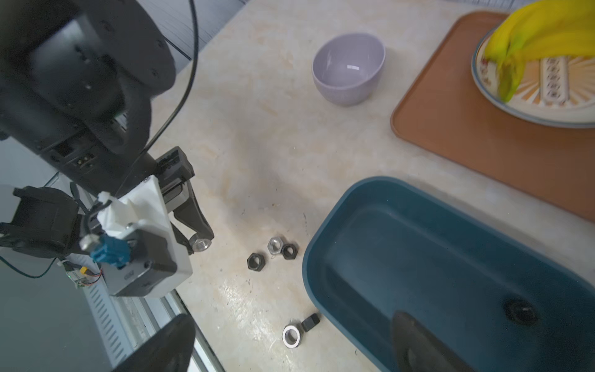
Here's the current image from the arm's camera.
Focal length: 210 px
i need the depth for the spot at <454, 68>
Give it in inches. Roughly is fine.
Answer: 13 inches
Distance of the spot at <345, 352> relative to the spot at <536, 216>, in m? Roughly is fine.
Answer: 0.27 meters
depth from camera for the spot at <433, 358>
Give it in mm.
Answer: 66 millimeters
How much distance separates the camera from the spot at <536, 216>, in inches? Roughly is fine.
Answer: 10 inches
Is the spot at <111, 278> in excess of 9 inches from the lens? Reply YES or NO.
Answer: NO
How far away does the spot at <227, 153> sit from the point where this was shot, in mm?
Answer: 409 millimeters
